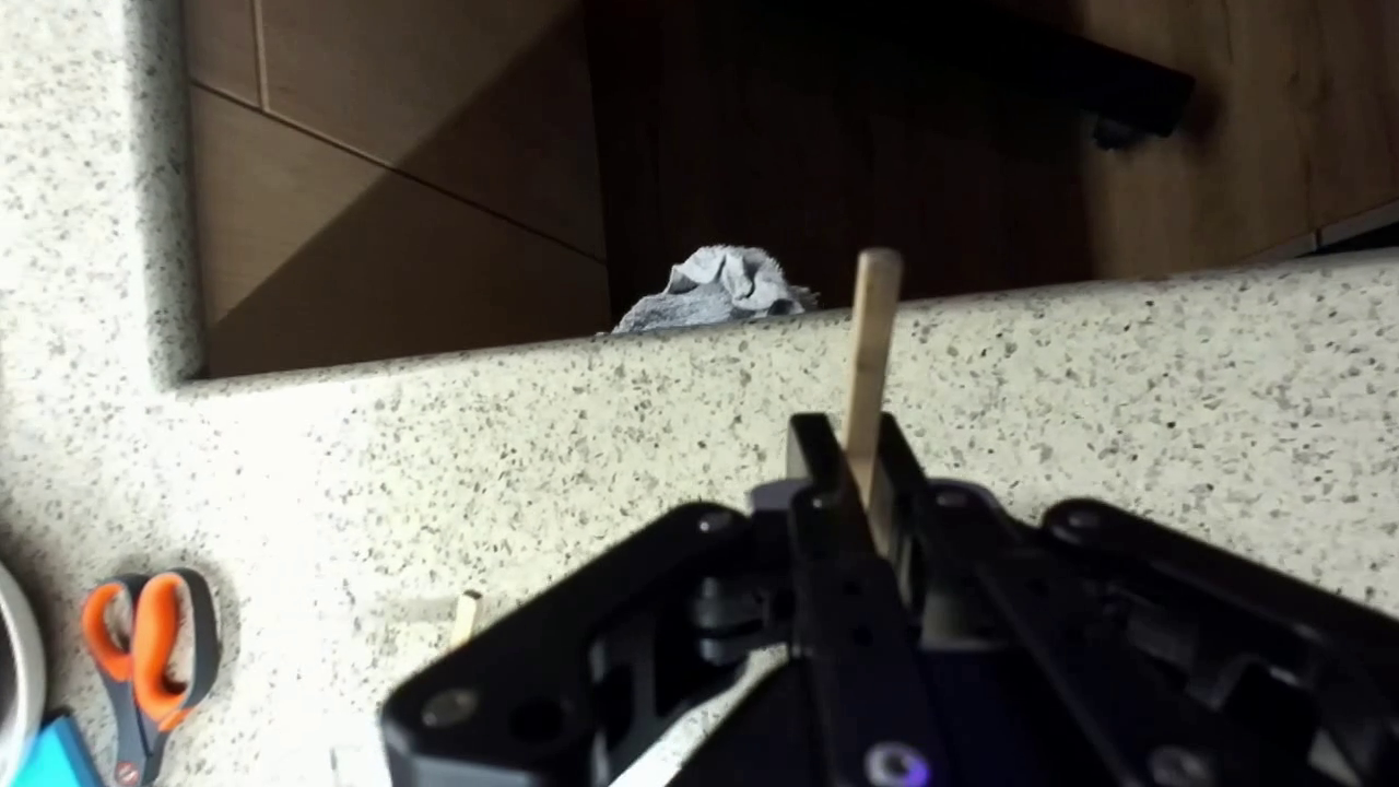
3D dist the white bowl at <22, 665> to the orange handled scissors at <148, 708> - 63 mm
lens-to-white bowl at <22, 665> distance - 390 mm
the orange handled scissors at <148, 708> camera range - 394 mm
